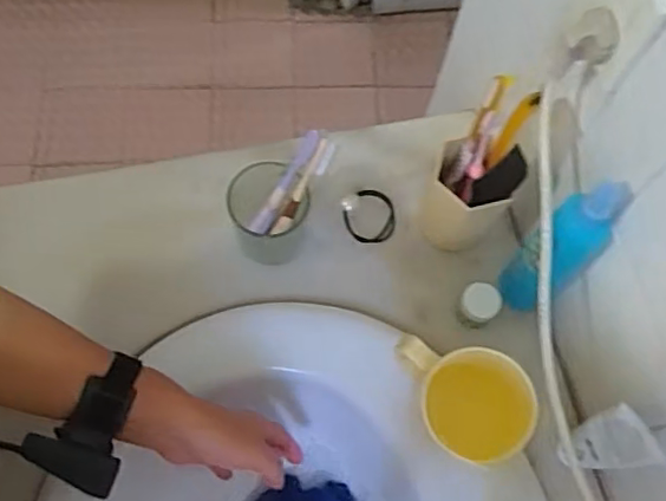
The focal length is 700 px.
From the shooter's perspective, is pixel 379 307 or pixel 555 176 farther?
pixel 379 307

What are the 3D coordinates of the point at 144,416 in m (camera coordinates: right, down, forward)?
(-0.140, 0.124, 0.522)

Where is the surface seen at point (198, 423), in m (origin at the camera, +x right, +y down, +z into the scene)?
(-0.103, 0.133, 0.539)

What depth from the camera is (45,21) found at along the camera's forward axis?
172.4 centimetres

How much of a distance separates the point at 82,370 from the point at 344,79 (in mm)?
1325

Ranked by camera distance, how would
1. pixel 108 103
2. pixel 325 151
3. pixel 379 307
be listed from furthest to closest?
pixel 108 103, pixel 379 307, pixel 325 151

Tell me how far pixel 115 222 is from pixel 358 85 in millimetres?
1132

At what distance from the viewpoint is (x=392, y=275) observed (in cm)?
67.9

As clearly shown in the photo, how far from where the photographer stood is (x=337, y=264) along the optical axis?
2.223 feet

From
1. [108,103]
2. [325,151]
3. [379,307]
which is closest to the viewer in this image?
[325,151]

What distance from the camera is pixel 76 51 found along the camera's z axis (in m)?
1.70

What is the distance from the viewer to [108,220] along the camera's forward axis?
2.197 feet

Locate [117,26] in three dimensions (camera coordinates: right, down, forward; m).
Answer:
(-0.537, -0.557, 1.745)

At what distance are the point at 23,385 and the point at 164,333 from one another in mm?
169

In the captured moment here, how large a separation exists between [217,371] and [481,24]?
0.43 meters

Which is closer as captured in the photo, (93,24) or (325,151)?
(325,151)

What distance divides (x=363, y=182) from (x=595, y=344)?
271 mm

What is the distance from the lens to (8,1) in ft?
5.68

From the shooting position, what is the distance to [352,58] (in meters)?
1.71

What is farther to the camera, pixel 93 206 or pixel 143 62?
pixel 143 62

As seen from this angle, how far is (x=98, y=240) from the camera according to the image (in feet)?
2.17

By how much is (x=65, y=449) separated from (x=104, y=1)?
4.888 ft

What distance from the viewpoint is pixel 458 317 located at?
66.0cm
